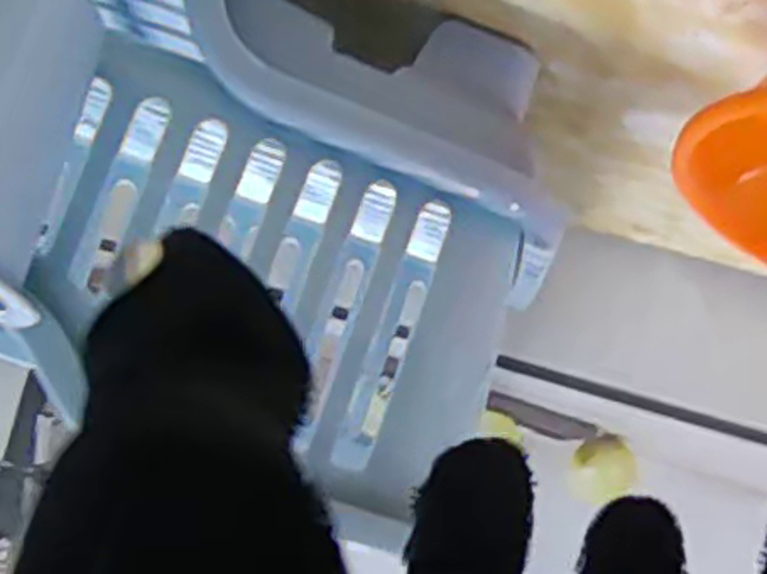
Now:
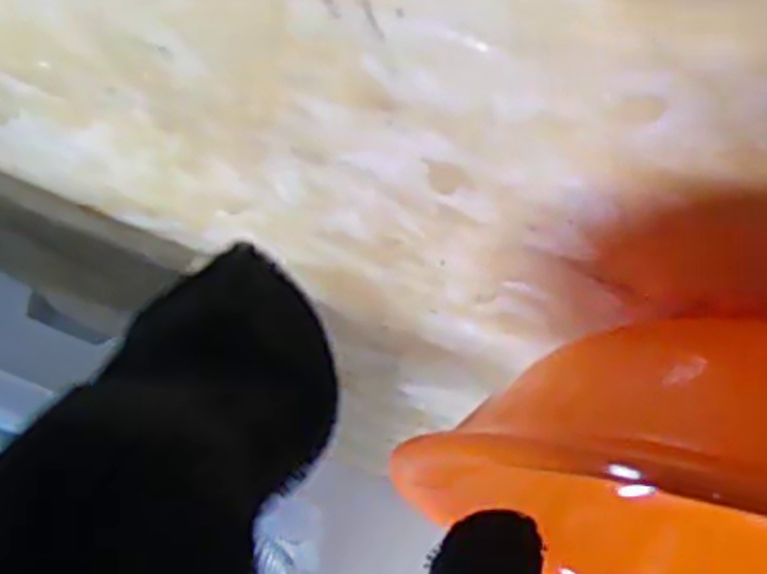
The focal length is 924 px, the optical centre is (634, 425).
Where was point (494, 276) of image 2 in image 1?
out of view
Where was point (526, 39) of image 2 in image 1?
out of view
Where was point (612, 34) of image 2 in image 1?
out of view
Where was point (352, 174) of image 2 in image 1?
out of view
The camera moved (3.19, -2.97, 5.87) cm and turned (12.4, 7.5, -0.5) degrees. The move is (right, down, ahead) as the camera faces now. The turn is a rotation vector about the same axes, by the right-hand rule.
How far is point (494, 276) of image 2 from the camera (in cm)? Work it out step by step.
In image 1: out of view, so can't triangulate
Depth ≈ 22.4 cm
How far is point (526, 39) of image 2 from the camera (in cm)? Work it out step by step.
In image 1: out of view, so can't triangulate
Depth ≈ 14.0 cm
